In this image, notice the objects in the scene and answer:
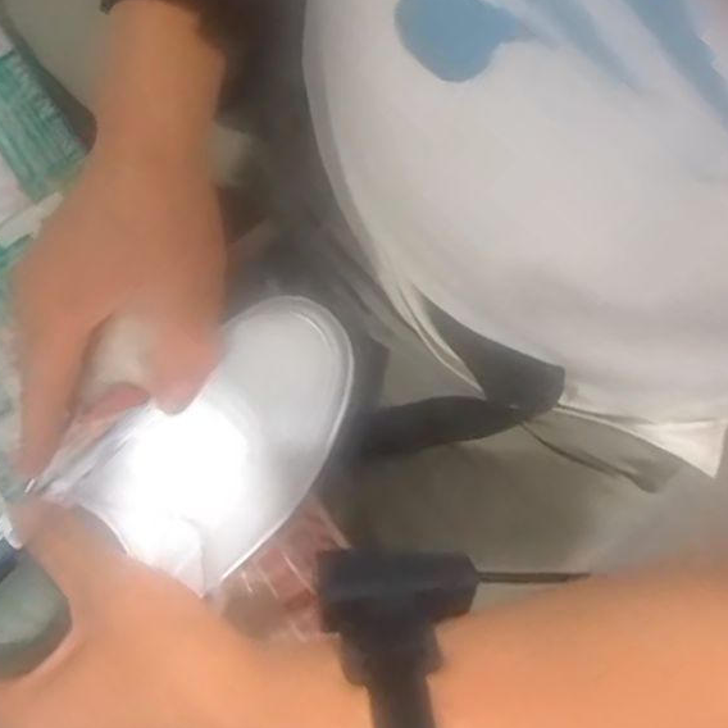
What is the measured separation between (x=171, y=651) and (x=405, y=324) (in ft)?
0.820

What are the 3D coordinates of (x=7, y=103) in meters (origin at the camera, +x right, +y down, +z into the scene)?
(-0.245, -0.179, 0.551)

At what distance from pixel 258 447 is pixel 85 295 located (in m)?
0.154

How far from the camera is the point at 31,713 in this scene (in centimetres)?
33.3

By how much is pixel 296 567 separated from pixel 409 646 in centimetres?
19.7

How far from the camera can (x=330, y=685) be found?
31.6 centimetres

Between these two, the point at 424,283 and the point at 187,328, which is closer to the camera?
the point at 187,328

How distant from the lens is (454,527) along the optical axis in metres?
0.565

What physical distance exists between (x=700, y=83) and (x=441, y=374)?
0.932 ft

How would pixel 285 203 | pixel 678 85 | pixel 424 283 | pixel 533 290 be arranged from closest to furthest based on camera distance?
pixel 678 85 → pixel 533 290 → pixel 424 283 → pixel 285 203

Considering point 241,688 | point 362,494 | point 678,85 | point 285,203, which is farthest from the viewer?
point 362,494

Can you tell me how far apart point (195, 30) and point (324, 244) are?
19.3cm

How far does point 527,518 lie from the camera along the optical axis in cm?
56.4

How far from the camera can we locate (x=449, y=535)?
1.842 feet

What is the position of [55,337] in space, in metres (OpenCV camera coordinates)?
(-0.129, -0.011, 0.342)

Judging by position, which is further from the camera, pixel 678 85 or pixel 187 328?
pixel 187 328

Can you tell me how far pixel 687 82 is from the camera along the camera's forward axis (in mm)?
252

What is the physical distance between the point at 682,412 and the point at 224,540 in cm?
26.9

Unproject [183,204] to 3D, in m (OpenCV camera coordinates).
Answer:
(-0.074, -0.066, 0.338)

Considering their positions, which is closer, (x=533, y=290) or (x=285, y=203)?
(x=533, y=290)

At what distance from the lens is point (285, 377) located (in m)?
0.478

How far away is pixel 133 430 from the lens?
1.416 feet

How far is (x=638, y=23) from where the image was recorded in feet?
0.839
